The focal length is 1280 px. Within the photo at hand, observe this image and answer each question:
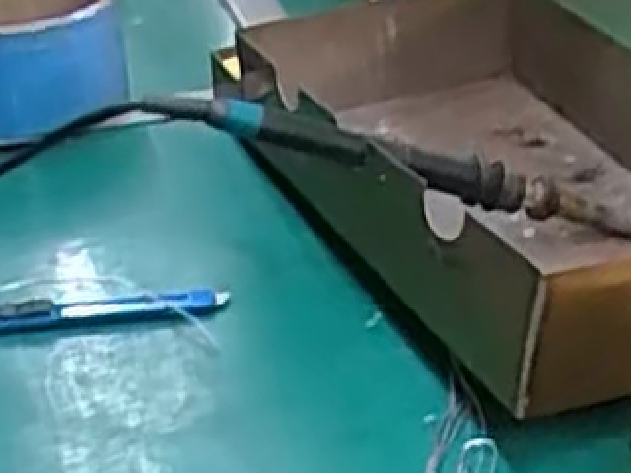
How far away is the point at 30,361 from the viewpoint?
0.535 meters

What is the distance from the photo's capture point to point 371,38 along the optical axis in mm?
680

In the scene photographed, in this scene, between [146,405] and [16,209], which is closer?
[146,405]

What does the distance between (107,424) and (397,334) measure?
0.128 m

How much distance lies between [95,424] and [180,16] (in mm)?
427

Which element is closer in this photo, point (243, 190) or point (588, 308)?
point (588, 308)

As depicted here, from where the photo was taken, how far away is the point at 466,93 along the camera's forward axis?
68.1cm

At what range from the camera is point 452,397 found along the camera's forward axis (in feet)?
1.656

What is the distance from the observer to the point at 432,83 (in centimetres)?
70.6

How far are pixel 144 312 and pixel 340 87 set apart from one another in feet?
0.637

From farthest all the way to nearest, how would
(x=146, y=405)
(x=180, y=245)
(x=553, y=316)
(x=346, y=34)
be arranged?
(x=346, y=34)
(x=180, y=245)
(x=146, y=405)
(x=553, y=316)

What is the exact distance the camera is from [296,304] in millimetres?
560

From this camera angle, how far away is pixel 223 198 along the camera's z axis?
0.620 meters

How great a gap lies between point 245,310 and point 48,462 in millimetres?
115

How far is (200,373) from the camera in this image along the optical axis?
51.9cm

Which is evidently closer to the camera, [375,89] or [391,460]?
[391,460]

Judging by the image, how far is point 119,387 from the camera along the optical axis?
0.513 m

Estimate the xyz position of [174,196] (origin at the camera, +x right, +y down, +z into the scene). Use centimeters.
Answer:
(-6.9, -2.0, 62.9)

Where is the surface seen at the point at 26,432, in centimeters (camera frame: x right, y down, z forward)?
(-11.0, 7.5, 49.3)

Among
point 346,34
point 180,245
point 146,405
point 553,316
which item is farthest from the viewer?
point 346,34

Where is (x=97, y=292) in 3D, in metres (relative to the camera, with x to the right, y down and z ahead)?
(-0.095, 0.025, 0.564)

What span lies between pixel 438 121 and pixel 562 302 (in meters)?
0.257

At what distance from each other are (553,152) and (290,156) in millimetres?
171
